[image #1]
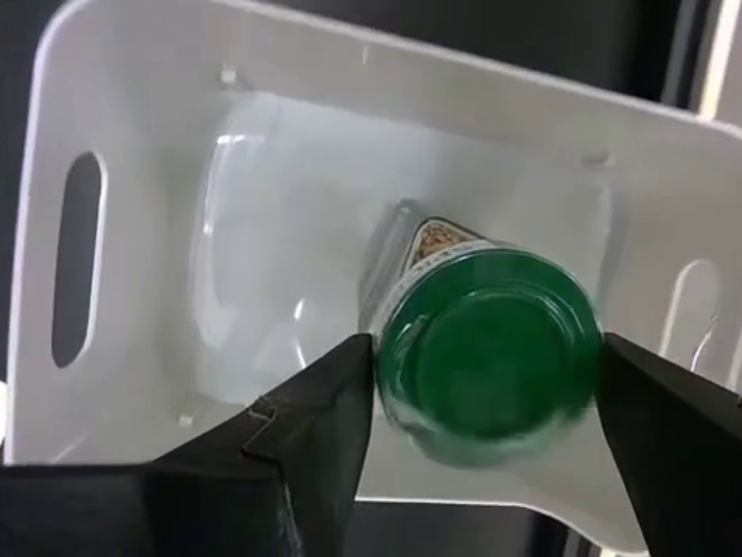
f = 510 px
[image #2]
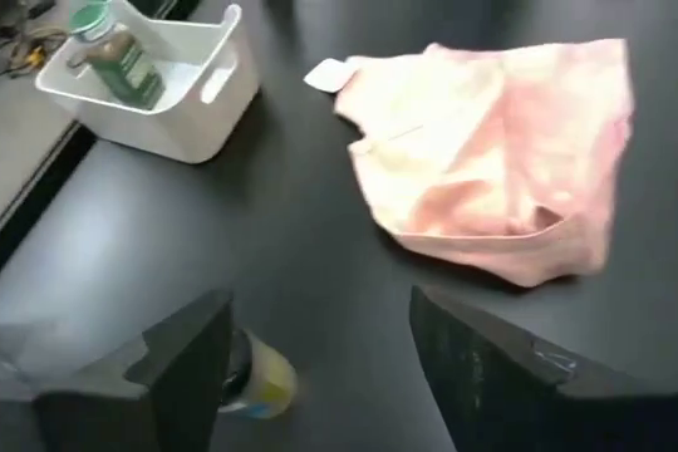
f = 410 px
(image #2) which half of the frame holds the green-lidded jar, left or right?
left
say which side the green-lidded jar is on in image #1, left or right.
right
